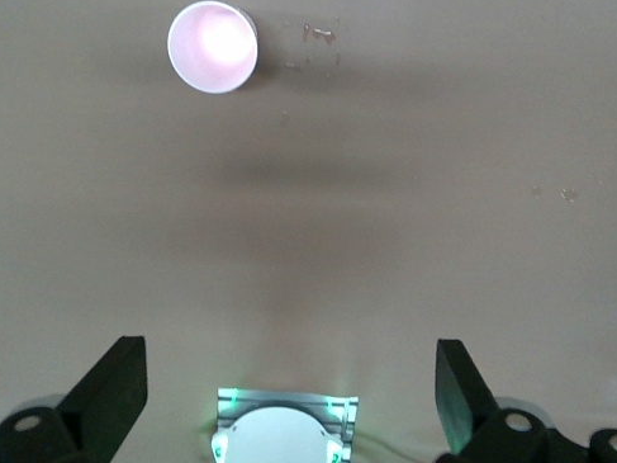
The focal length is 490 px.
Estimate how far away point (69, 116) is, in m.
0.52
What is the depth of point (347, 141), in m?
0.54
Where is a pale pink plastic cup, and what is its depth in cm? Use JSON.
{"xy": [212, 34], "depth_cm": 48.3}
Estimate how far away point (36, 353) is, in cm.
64.3
